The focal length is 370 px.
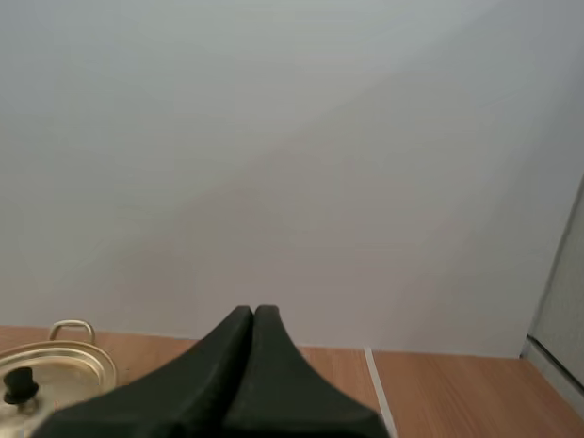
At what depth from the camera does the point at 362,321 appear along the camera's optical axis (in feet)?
1.883

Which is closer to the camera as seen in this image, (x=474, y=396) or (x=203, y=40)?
(x=203, y=40)

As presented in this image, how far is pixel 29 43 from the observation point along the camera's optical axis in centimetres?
43.7

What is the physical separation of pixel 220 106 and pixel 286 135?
3.56 inches

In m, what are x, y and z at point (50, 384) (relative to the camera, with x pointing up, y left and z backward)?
(-0.174, 0.253, -0.380)

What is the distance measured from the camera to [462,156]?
48.7 cm

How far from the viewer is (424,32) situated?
1.437ft

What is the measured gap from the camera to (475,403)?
49.5cm

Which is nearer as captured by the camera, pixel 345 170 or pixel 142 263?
pixel 345 170

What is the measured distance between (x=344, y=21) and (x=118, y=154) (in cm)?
33.3

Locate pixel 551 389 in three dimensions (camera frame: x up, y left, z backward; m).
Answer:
(-0.252, -0.383, -0.526)

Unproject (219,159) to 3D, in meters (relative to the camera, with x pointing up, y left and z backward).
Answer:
(0.079, 0.097, -0.487)

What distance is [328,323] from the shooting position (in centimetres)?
57.5

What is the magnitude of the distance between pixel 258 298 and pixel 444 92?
1.266ft

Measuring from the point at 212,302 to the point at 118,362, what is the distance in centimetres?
15.3

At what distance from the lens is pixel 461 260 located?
1.762ft

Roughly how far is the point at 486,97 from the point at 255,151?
30.5 cm

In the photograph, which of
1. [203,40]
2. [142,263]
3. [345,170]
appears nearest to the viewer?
[203,40]

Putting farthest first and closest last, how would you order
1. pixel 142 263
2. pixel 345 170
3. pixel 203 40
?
pixel 142 263 > pixel 345 170 > pixel 203 40

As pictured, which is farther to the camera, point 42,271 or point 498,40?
point 42,271

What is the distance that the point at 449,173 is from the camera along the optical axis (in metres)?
0.494

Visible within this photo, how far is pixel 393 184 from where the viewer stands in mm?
499

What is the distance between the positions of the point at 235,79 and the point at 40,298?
446mm
